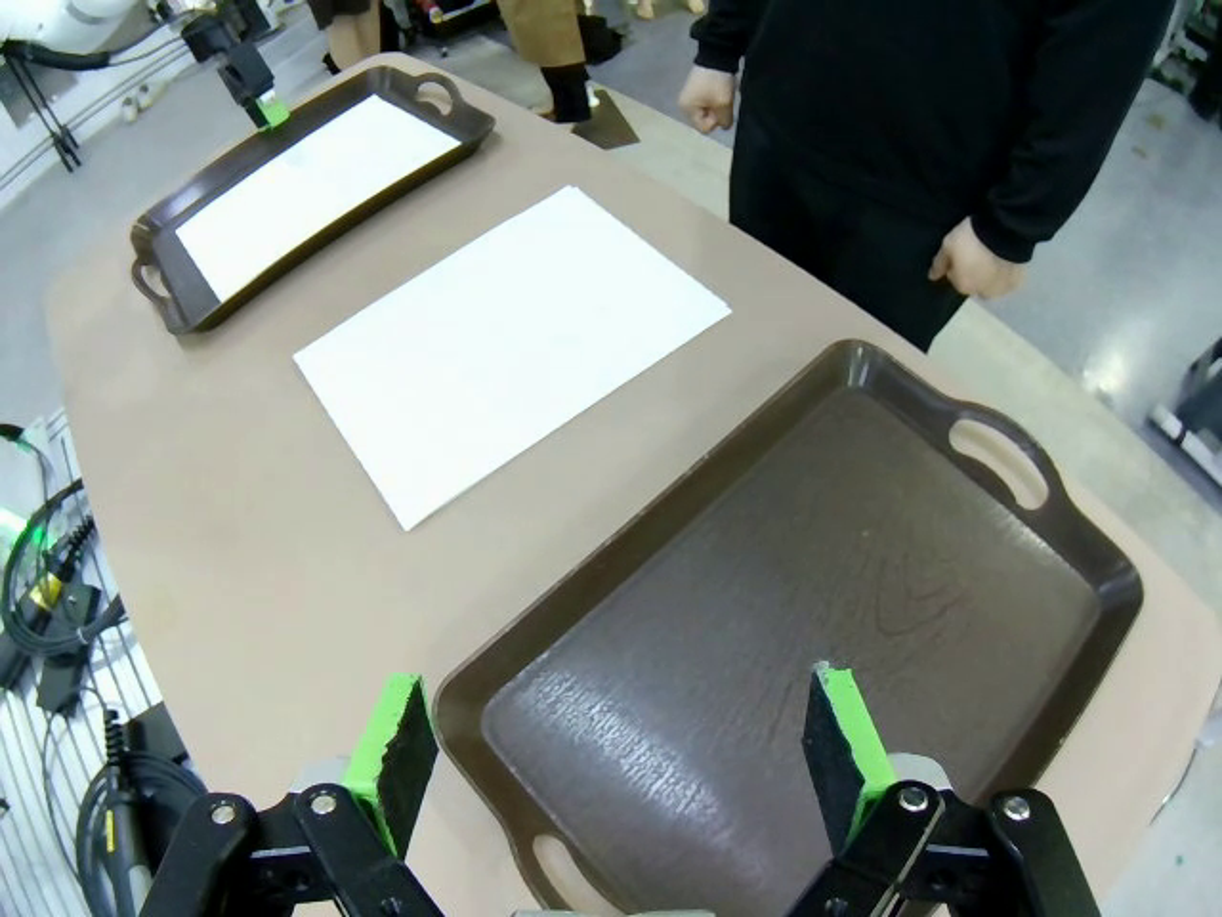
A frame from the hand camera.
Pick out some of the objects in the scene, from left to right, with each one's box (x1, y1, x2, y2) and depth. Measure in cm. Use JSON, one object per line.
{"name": "brown plastic tray", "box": [132, 65, 495, 334], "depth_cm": 63.1}
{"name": "white paper sheet", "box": [178, 96, 458, 302], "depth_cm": 68.6}
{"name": "white paper sheet", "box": [296, 187, 729, 529], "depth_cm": 51.9}
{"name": "brown plastic tray", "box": [435, 342, 1142, 917], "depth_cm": 37.9}

